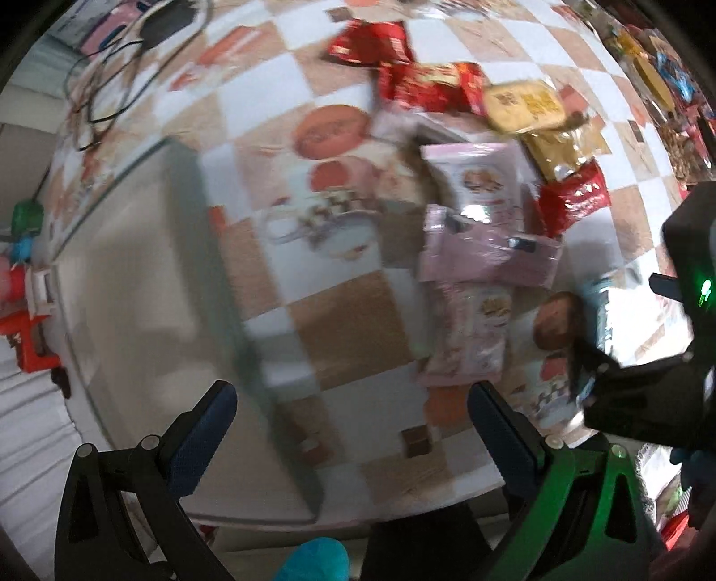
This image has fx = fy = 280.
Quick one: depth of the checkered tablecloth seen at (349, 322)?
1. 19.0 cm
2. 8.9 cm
1.

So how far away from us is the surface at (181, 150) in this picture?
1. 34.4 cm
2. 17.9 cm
2.

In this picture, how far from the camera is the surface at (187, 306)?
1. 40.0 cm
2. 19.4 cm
2.

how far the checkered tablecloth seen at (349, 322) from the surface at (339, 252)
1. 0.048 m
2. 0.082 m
1.

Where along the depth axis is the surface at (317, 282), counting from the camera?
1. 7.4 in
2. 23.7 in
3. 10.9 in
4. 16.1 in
1.

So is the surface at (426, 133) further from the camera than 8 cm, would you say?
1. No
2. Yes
2.

